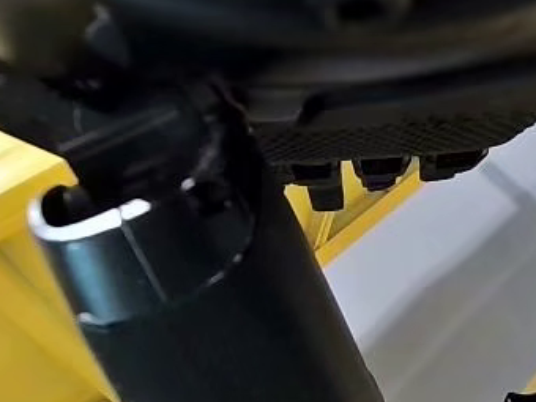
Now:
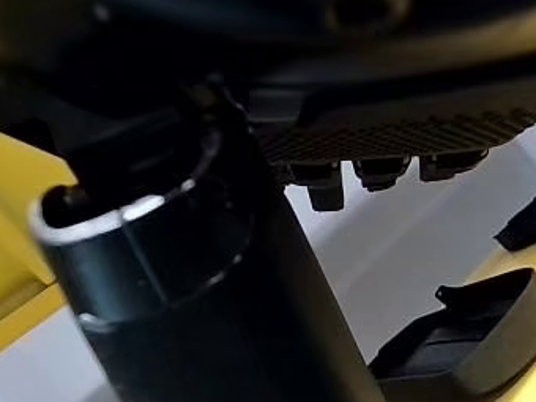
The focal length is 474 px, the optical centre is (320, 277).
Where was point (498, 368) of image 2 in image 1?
out of view
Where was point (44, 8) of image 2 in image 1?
on the gripper
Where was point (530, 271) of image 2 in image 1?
out of view
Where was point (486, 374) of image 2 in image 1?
out of view
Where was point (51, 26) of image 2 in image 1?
on the gripper
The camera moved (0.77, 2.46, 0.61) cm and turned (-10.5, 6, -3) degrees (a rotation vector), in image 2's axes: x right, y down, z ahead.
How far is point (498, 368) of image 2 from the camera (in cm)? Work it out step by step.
In image 1: out of view, so can't triangulate
Depth by eye: about 34.1 cm
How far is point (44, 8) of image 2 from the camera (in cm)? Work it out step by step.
In image 1: it moves with the camera, so can't triangulate
Depth by eye: about 4.5 cm
